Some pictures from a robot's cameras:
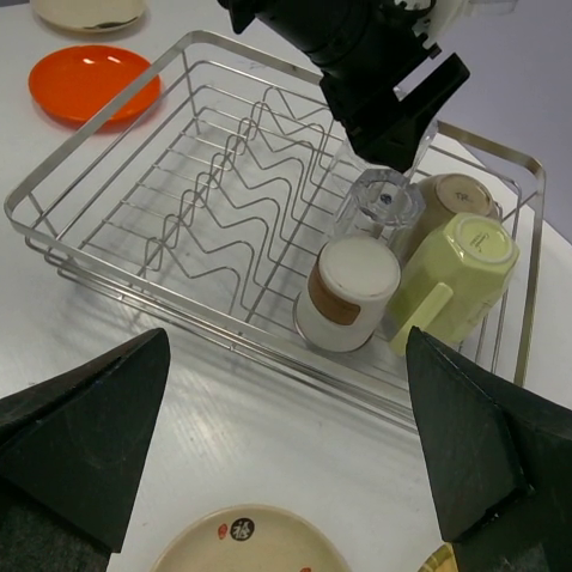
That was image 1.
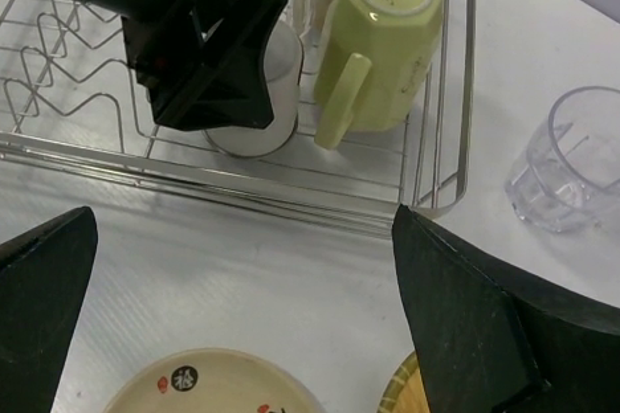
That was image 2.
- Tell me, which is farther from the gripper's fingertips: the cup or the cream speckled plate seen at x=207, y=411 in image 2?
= cup
